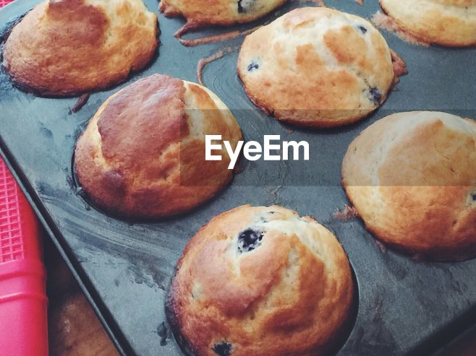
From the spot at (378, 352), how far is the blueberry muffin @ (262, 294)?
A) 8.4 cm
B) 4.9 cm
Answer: B)
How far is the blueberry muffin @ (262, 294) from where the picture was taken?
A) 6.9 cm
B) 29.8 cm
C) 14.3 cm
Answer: B)
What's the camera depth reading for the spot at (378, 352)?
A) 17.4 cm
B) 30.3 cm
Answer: B)
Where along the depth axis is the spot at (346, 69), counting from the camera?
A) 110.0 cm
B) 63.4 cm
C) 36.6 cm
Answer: C)
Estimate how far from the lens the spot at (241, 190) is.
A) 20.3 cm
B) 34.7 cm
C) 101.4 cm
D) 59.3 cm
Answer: B)
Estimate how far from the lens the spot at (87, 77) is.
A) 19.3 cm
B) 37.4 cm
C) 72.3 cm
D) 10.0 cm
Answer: B)
